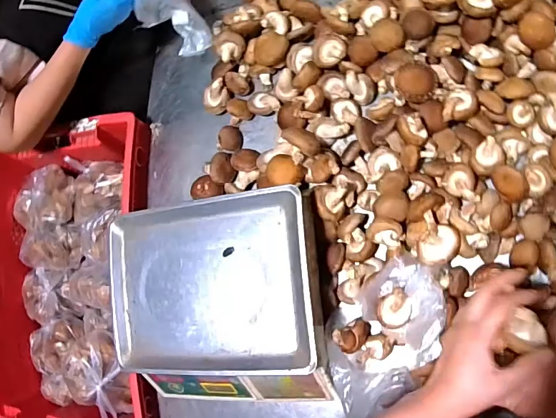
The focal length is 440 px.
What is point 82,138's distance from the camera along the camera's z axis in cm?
81.4

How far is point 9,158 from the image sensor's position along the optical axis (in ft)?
2.770

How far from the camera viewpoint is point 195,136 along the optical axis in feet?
2.612

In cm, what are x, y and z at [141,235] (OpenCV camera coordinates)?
(-22.0, 3.8, 67.8)

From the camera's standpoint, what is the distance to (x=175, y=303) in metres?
0.636

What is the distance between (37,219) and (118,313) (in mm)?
376

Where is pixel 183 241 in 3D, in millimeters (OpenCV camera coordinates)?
(-144, 47, 653)

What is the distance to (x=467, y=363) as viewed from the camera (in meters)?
0.362

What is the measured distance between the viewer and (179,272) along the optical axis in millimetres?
645

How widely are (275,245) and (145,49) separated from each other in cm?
53.8

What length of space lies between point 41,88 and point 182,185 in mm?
324

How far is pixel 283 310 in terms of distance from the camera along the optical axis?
1.876 feet

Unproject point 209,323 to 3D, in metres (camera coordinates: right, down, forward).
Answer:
(-0.103, 0.159, 0.610)

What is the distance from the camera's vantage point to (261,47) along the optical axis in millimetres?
698

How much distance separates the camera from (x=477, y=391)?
0.351 meters

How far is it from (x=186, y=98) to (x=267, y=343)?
0.481m
